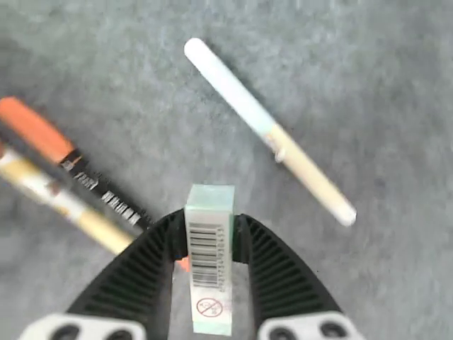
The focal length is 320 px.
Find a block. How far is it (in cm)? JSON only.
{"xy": [209, 266], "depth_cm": 12.5}
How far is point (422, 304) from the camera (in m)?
0.232
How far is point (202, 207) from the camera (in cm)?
11.6
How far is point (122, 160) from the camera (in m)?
0.183
